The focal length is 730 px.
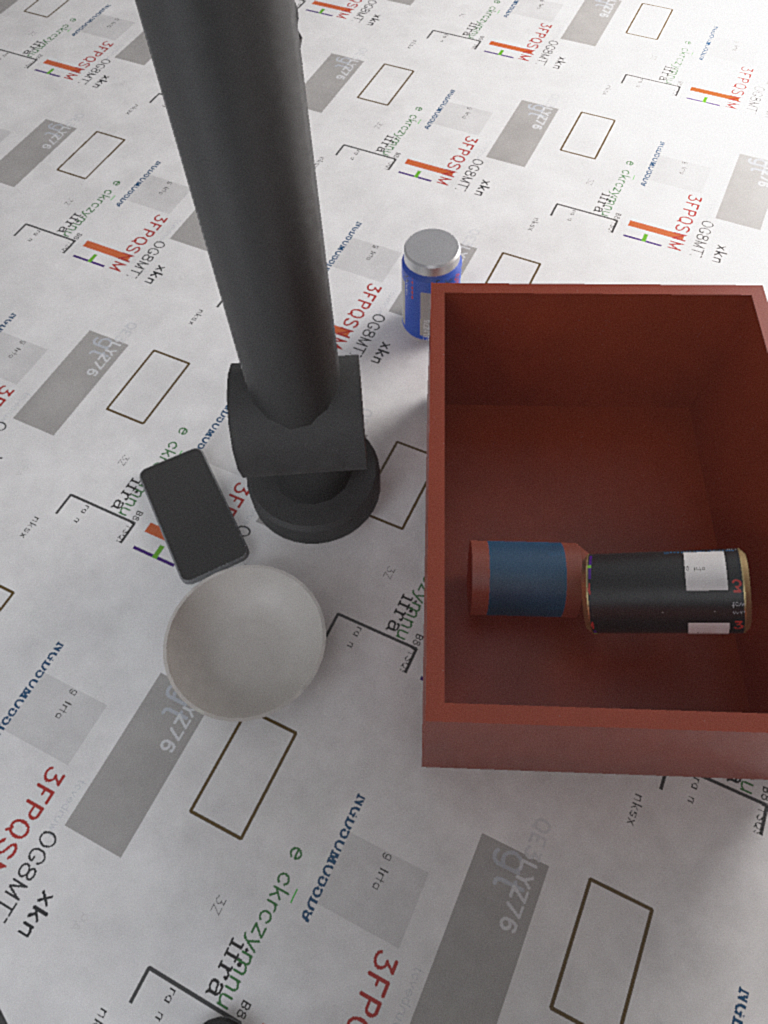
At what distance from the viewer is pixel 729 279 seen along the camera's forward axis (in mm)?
896

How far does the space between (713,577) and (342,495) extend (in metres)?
0.344

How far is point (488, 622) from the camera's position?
0.687 metres

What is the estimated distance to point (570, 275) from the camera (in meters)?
0.907

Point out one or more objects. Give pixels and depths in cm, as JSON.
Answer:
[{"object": "can", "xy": [667, 592], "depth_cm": 55.9}, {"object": "phone", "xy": [193, 516], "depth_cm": 74.7}]

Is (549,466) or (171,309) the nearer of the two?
(549,466)

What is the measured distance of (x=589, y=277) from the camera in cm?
90.5

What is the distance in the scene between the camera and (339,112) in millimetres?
1083

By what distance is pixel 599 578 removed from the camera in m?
0.580

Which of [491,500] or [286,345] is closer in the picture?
[286,345]

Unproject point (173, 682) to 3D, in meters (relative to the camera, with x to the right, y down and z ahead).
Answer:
(-0.183, 0.148, 0.634)

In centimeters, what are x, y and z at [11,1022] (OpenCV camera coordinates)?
(-28.1, 38.4, 54.9)

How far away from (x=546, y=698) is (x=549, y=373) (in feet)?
1.084

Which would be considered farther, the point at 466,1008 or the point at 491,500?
the point at 491,500

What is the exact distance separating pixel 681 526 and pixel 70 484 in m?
0.637

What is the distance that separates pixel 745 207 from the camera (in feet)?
3.141

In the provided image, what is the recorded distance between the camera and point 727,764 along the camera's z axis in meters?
0.565

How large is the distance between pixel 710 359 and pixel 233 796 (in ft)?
2.013
